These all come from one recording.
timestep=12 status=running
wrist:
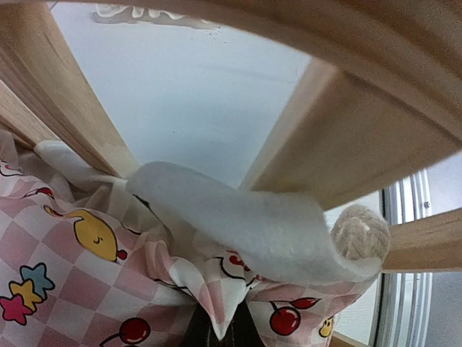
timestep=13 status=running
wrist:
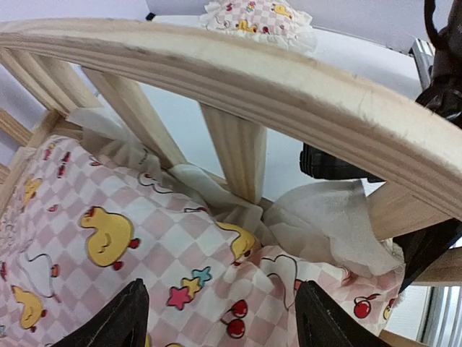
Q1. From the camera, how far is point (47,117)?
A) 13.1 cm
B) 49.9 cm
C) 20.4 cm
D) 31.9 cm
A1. D

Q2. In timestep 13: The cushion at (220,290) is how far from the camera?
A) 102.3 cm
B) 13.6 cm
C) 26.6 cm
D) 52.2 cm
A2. B

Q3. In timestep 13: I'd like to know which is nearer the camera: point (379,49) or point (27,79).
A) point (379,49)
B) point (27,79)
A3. B

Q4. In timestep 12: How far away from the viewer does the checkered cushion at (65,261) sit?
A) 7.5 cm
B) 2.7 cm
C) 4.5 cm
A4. A

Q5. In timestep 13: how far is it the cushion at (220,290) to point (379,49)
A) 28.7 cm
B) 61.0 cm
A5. B

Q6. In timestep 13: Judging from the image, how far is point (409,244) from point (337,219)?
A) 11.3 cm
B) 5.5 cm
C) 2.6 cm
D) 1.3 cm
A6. B

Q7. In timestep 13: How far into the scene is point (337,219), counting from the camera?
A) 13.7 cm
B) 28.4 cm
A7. A

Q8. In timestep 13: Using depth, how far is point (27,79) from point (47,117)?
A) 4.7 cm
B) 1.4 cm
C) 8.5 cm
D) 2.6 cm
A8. C

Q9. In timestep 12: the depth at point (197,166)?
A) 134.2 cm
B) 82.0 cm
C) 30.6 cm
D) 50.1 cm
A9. C

